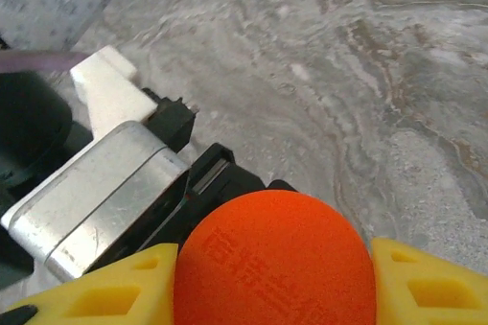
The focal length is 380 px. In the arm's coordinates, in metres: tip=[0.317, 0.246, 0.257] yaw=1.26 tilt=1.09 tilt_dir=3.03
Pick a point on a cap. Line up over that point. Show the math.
Cap: pixel (275, 274)
Where the gripper would land: (271, 262)
Gap right in the image ≈ 0.005 m
Gap up in the image ≈ -0.006 m
Image right, in the arm's axes = (cos(yaw), sin(yaw)) = (cos(1.26), sin(1.26)) = (0.306, 0.952)
Image up, in the arm's axes = (-sin(yaw), cos(yaw)) = (-0.952, 0.306)
Move = gap right × image right + gap up × image up = 0.005 × (0.306, 0.952) + (-0.006) × (-0.952, 0.306) = (0.007, 0.003) m
Goal = tip + move = (0.317, 0.246) + (0.007, 0.003) = (0.324, 0.249) m
Length of the move = √(0.007² + 0.003²) = 0.008 m
Lined up to begin with (within 0.02 m)? 0.008 < 0.02, so yes
